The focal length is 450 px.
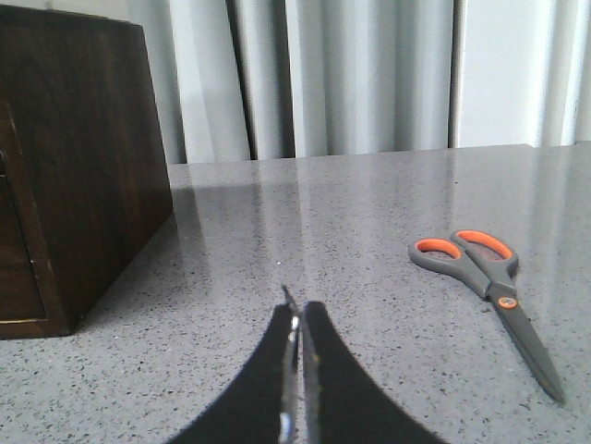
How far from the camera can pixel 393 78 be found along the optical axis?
2.412ft

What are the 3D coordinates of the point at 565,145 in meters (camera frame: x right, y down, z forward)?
(0.410, -0.102, 0.702)

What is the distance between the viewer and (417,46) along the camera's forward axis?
0.707 metres

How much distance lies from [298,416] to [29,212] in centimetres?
24.2

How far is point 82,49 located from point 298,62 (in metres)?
0.409

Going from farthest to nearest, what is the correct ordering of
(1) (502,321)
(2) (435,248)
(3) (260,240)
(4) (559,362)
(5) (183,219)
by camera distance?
(5) (183,219) > (3) (260,240) > (2) (435,248) > (1) (502,321) > (4) (559,362)

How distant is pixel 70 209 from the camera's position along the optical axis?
31.2 cm

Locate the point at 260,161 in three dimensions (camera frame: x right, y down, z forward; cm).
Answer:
(-6.4, -8.4, 75.0)

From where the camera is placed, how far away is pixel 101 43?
0.369 m

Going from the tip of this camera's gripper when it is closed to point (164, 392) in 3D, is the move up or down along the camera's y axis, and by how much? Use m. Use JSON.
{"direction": "down", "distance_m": 0.067}

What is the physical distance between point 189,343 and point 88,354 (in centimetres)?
6.3

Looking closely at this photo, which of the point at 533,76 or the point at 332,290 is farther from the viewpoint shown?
the point at 533,76

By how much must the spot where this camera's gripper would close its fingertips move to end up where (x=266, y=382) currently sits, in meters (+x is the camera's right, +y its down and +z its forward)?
(-0.006, -0.003, -0.039)

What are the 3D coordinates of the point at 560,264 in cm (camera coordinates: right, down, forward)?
(20.3, 4.0, 35.5)

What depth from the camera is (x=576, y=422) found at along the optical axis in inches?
8.32

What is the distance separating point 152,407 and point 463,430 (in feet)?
0.510

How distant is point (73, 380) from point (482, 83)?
68.2cm

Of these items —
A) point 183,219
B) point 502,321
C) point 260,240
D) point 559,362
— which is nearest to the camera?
point 559,362

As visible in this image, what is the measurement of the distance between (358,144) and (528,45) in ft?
0.949

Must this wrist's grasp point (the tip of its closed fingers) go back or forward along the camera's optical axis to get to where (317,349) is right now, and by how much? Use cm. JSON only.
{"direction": "back", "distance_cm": 2.8}

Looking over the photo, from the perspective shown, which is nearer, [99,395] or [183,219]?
[99,395]

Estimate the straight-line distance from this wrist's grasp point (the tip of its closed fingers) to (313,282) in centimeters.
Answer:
23.7

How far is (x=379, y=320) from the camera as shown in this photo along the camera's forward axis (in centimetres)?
29.9

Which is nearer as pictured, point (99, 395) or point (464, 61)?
point (99, 395)

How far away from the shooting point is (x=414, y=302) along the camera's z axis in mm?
317

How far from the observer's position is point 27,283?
0.292 meters

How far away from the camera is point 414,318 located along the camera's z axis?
11.73 inches
